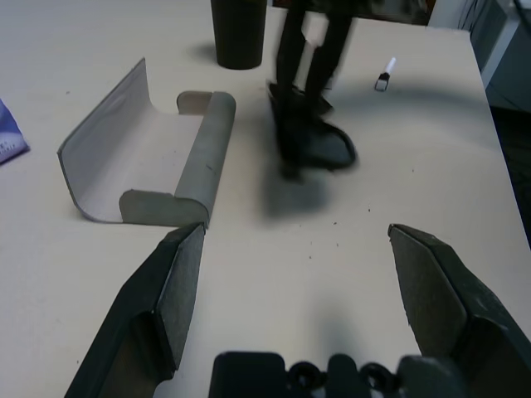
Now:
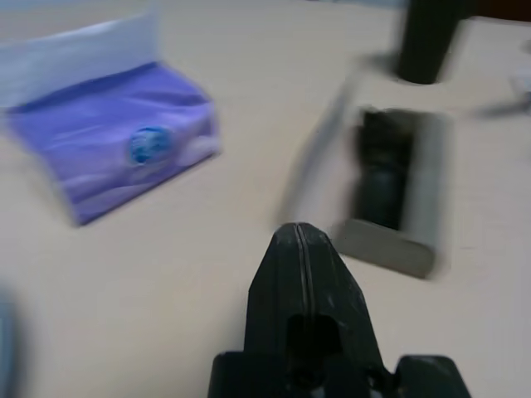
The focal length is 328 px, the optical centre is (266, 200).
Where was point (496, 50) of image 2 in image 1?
[308, 38]
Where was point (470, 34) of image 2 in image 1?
hidden
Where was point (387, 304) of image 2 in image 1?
hidden
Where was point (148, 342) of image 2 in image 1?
out of view
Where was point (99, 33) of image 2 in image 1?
out of view
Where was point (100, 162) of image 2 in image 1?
out of view
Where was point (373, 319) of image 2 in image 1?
hidden
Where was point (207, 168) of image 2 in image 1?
[10, 167]
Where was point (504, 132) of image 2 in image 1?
hidden
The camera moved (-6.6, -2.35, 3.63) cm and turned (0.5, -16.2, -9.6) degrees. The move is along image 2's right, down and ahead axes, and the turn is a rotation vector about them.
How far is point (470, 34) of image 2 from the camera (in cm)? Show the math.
Match in image 1: hidden, so can't triangulate
Depth ≈ 52.8 cm
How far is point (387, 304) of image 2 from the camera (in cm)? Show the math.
Match in image 1: hidden, so can't triangulate
Depth ≈ 16.2 cm
